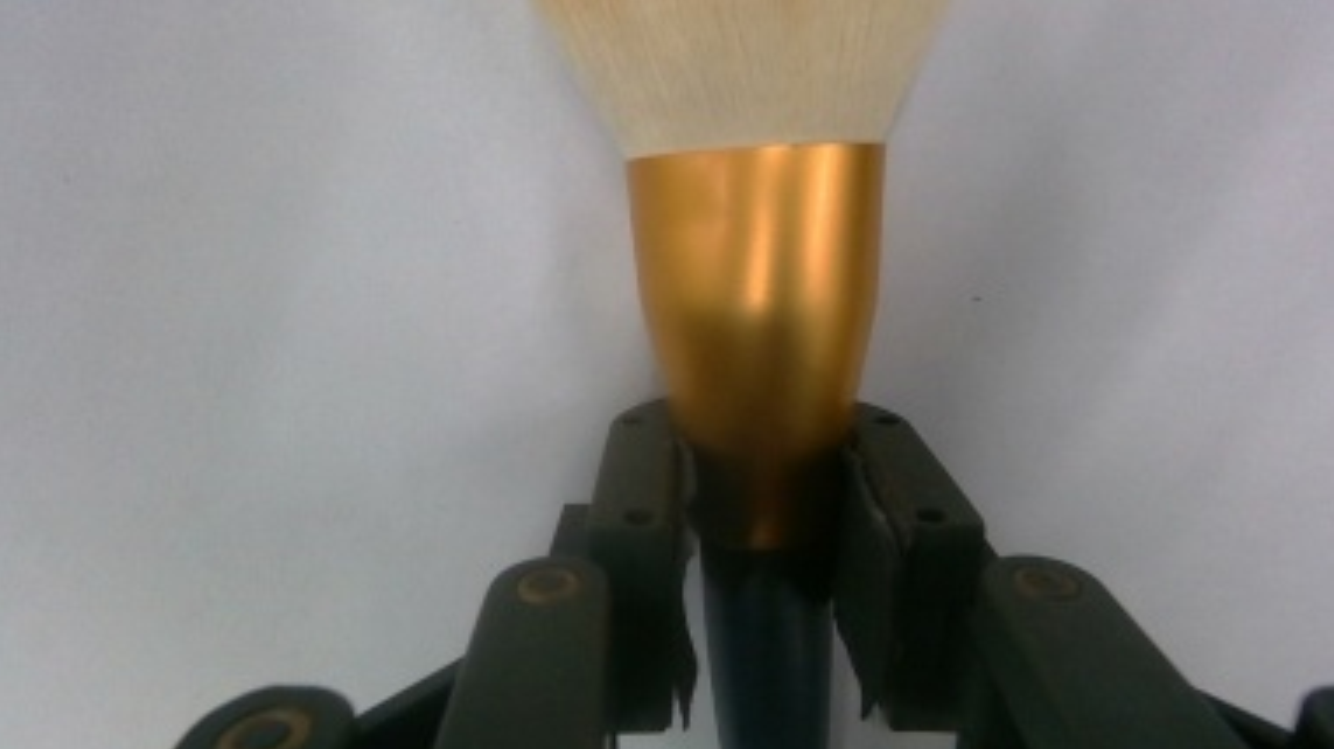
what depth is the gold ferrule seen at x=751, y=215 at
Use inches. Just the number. 2.6
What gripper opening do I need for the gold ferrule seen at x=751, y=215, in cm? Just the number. 2.0
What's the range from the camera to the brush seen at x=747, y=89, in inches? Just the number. 2.6
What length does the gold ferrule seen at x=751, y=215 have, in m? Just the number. 0.039
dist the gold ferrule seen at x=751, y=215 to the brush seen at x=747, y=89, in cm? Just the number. 1.1
